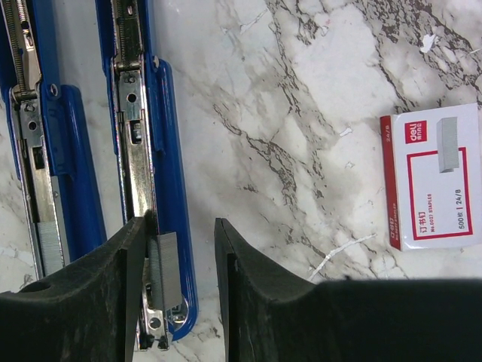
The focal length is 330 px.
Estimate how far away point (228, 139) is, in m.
0.174
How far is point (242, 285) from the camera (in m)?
0.076
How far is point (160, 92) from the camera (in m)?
0.165
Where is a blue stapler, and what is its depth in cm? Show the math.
Location: (44, 103)
Opposite edges: (11, 139), (85, 125)
Size in pixels = sqrt((85 - 11)^2 + (139 - 125)^2) = 75 px
True size: about 3.6 cm
Distance = focal length * true size / size in pixels = 330 * 3.6 / 75 = 15.8 cm
